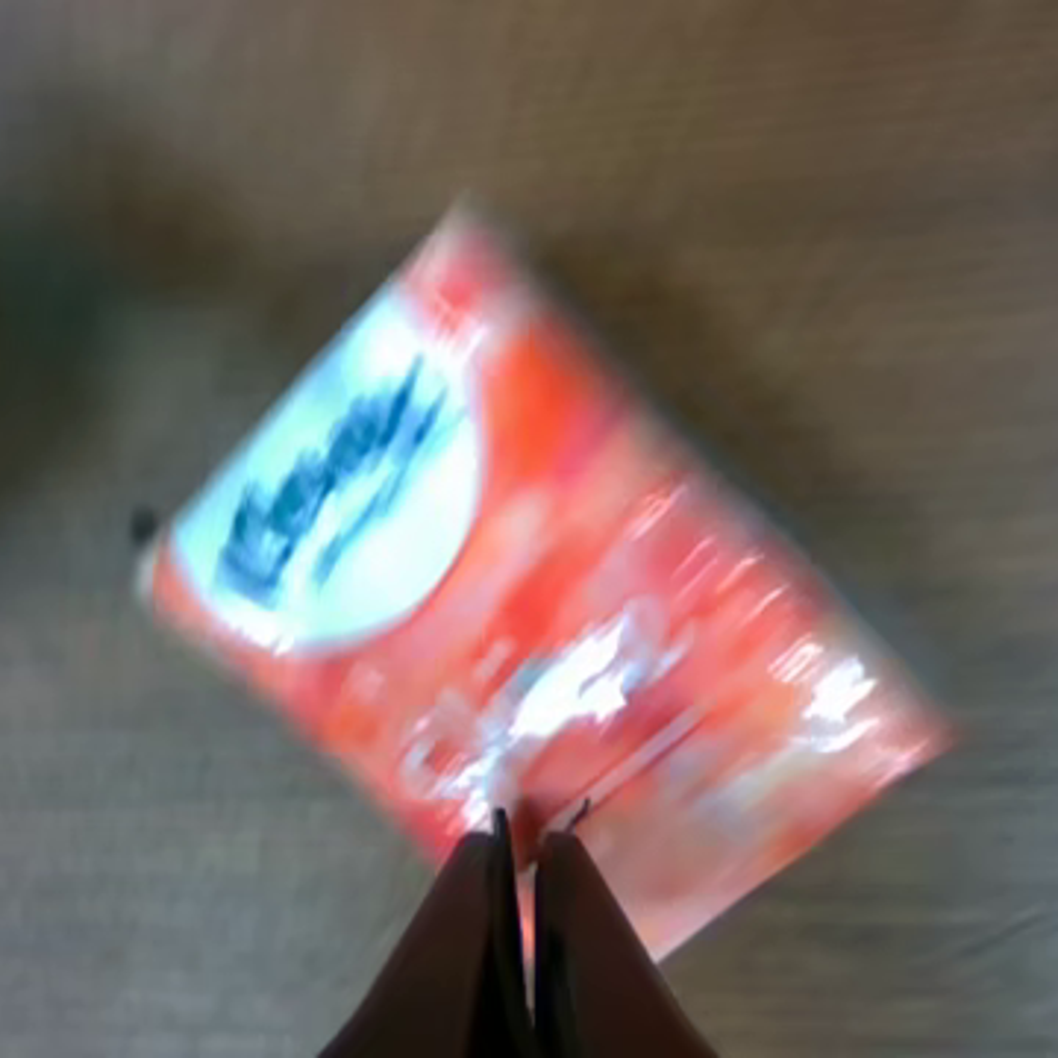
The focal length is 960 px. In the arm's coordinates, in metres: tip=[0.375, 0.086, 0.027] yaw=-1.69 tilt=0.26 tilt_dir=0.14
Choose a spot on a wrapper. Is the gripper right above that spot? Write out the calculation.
Wrapper: at (465, 559)
Where the gripper would land: (537, 734)
Error right in the picture ≈ -0.006 m
Error up in the picture ≈ 0.031 m
Picture right, in the arm's axes = (cos(yaw), sin(yaw)) = (cos(-1.69), sin(-1.69)) = (-0.119, -0.993)
Picture up, in the arm's axes = (-sin(yaw), cos(yaw)) = (0.993, -0.119)
Move = error right * picture right + error up * picture up = -0.006 * (-0.119, -0.993) + 0.031 * (0.993, -0.119) = (0.031, 0.002) m
Goal = tip + move = (0.375, 0.086) + (0.031, 0.002) = (0.406, 0.088) m
Distance to move = sqrt(0.031^2 + 0.002^2) = 0.031 m
Lined up (within 0.02 m)? 0.031 >= 0.02, so no
